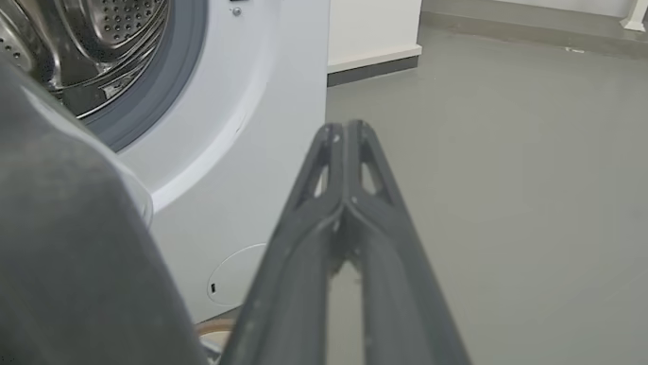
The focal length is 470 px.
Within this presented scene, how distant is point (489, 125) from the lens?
1.148 m

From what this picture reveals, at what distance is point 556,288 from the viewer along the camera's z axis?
77.0cm

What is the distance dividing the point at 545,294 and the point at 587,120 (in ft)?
2.099

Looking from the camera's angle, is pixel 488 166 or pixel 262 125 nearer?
pixel 262 125

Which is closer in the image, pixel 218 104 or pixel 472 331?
pixel 218 104

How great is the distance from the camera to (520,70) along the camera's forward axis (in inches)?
55.21

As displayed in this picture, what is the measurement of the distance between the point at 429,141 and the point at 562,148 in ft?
1.050

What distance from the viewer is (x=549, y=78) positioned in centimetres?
136.5

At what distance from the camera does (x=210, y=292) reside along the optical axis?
65.8 centimetres

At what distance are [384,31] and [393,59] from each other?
0.321 feet

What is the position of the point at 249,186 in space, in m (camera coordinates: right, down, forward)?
(-0.090, 0.004, 0.580)

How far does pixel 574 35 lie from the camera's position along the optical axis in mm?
1624

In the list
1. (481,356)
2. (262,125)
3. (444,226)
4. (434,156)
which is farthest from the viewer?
(434,156)

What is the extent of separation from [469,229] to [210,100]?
569mm

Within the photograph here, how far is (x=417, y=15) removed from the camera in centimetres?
128.8

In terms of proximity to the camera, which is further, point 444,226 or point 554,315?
point 444,226

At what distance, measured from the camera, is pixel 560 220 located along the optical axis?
892 mm

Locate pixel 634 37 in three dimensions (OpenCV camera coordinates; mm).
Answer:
(1199, -550, 1647)

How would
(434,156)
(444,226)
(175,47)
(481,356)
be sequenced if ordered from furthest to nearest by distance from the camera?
(434,156), (444,226), (481,356), (175,47)

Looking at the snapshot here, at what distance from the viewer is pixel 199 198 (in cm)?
55.2

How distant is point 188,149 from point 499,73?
1.147m

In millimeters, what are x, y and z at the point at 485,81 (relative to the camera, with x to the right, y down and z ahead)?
(479, -296, 1333)

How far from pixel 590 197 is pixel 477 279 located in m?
0.364
